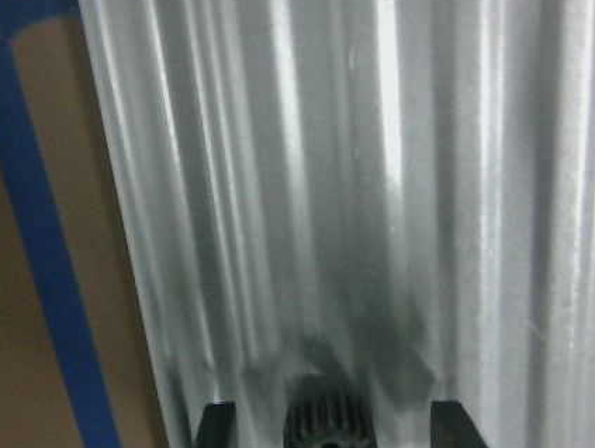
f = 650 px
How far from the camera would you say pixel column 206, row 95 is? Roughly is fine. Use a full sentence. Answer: From the viewpoint of this photo, pixel column 206, row 95 is 13 centimeters away.
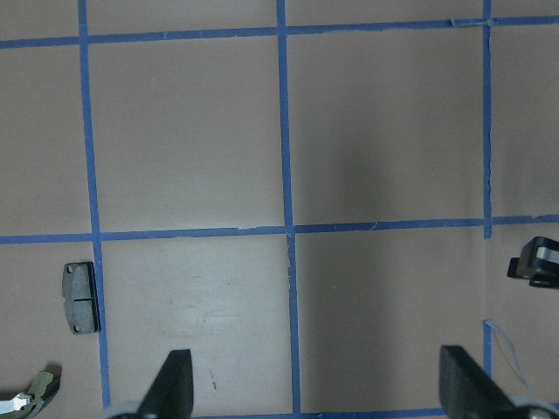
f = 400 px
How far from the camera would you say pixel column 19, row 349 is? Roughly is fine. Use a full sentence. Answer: From the viewpoint of this photo, pixel column 19, row 349 is 51 centimeters away.
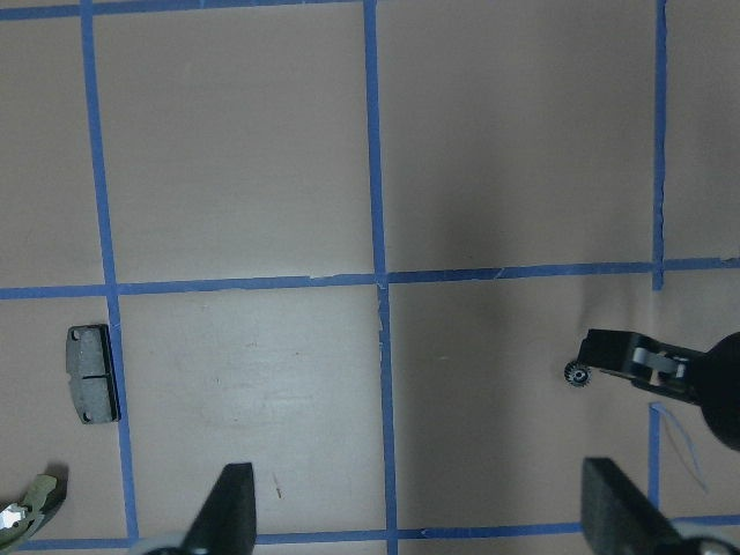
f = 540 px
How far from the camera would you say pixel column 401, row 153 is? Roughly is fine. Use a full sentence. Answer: From the viewpoint of this photo, pixel column 401, row 153 is 46 centimeters away.
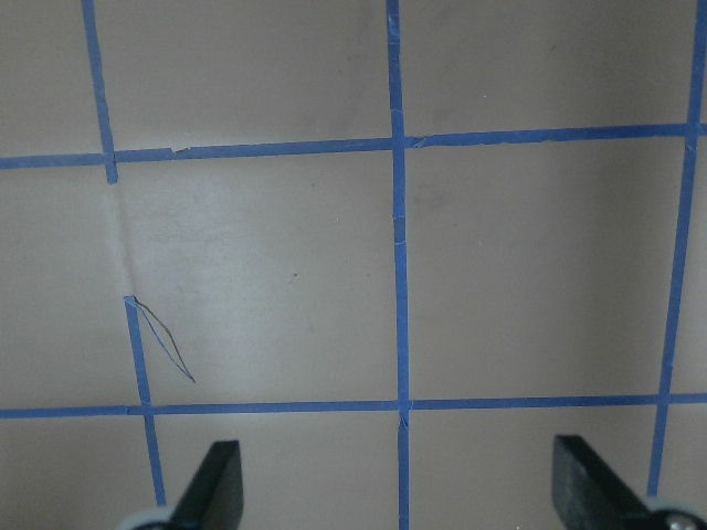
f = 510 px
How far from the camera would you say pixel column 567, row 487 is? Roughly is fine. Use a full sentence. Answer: From the viewpoint of this photo, pixel column 567, row 487 is 13 centimeters away.
